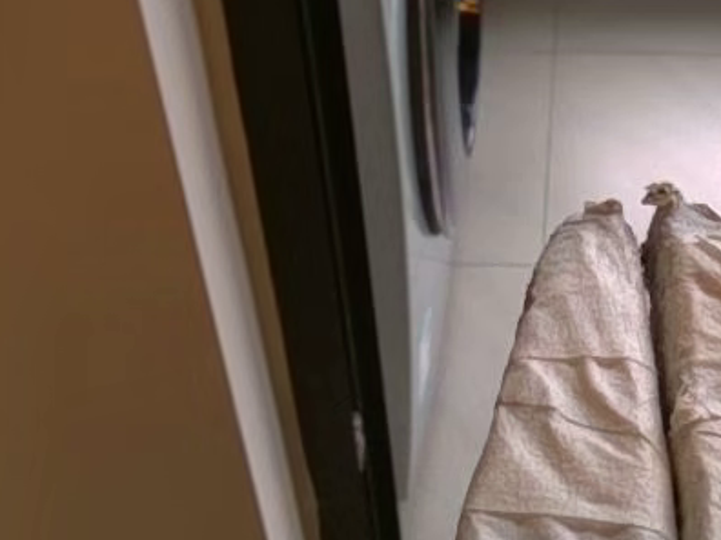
[INFO] direct distance point (x=519, y=90)–point (x=70, y=486) (cm): 143
[INFO] less depth (point (x=690, y=104) vs point (x=270, y=322)): point (x=270, y=322)
[INFO] point (x=658, y=35) depth beyond point (x=42, y=286) (cm): 147
